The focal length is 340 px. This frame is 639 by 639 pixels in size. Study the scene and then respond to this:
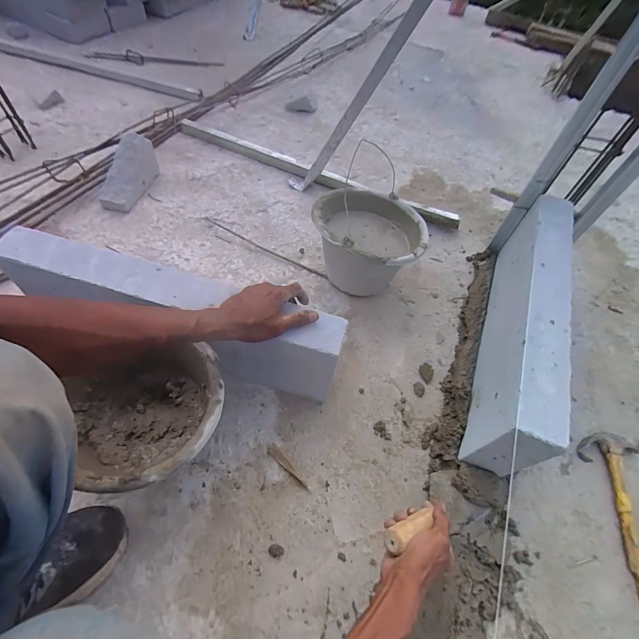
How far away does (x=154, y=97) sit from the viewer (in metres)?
1.307

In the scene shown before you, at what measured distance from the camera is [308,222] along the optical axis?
0.983 metres

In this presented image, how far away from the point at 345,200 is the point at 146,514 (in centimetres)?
73.3

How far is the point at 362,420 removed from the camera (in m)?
0.669

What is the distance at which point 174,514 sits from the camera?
55.7cm

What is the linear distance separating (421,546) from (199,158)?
1.148m

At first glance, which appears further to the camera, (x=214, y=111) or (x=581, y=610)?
(x=214, y=111)

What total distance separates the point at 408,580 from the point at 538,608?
1.021 ft

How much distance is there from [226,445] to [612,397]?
817mm

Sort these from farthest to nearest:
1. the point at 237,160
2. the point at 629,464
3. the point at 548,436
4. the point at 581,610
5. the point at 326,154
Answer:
the point at 237,160 → the point at 326,154 → the point at 629,464 → the point at 581,610 → the point at 548,436

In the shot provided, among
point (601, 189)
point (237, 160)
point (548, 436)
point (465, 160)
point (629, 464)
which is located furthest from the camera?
point (465, 160)

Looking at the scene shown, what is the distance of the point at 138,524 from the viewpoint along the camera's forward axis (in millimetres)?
543

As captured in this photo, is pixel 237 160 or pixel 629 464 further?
pixel 237 160

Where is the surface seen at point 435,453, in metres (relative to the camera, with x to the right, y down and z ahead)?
(0.217, 0.250, 0.634)

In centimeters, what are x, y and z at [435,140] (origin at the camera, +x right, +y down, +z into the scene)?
(42.5, -65.0, 127.2)

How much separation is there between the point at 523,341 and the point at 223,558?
0.587 m

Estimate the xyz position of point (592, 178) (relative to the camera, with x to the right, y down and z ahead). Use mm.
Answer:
(596, -305, 753)

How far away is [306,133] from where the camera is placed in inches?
46.77

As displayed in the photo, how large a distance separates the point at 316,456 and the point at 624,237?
1.123 m

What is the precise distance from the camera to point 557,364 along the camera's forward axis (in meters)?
0.521

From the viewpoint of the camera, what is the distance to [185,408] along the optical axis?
59.2 centimetres

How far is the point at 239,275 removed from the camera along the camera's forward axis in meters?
0.862

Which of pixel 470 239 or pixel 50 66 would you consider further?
pixel 50 66
